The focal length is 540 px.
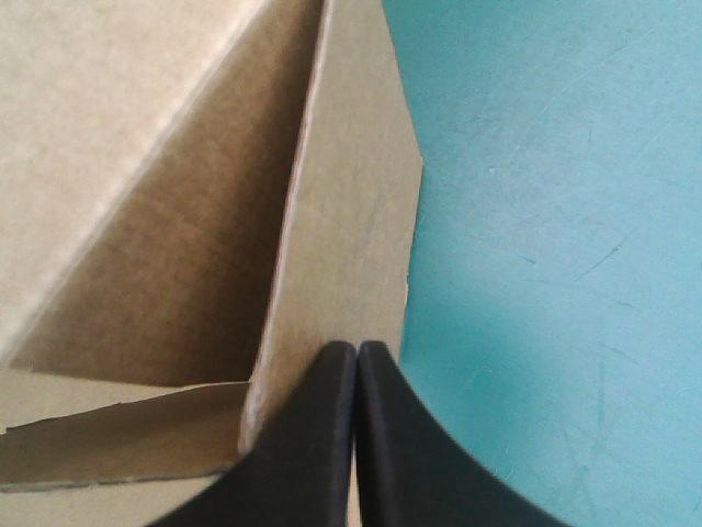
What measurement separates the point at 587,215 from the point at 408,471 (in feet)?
0.712

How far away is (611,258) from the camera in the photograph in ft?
0.831

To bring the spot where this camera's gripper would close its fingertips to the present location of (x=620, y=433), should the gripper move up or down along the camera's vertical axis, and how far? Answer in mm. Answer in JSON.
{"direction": "down", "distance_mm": 55}

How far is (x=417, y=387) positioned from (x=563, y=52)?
0.179 meters

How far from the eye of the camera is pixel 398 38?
11.32 inches

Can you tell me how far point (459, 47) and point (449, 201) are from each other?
0.080 m

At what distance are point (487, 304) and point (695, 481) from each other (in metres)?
0.114

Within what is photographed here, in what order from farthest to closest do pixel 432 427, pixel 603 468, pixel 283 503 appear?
pixel 603 468, pixel 432 427, pixel 283 503

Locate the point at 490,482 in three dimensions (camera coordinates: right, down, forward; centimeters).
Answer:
(1.8, 3.1, 7.0)

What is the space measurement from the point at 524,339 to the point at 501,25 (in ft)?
0.513

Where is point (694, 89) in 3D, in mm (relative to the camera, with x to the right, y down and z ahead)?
(159, -69, 252)

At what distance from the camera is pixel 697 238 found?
0.246 meters

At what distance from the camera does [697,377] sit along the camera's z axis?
241 millimetres

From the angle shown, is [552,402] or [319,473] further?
[552,402]

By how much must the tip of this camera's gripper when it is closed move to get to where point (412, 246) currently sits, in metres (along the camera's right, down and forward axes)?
(0.031, -0.028, 0.152)

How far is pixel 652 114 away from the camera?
0.255 m

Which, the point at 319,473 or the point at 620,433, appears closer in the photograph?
the point at 319,473

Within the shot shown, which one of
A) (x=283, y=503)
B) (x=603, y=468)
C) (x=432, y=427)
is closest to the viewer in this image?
(x=283, y=503)

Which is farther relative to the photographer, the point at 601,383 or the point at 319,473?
the point at 601,383

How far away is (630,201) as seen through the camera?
25.4cm

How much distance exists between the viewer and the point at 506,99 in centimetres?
27.1

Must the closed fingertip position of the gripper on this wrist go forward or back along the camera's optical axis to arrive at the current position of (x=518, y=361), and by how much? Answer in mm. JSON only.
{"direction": "forward", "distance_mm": 135}

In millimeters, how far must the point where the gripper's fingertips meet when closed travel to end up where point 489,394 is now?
157

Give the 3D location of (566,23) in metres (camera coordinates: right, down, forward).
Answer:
(0.106, -0.105, 0.268)

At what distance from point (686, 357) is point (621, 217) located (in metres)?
0.067

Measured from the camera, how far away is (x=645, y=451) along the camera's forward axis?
242 mm

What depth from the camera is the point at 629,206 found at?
0.254 metres
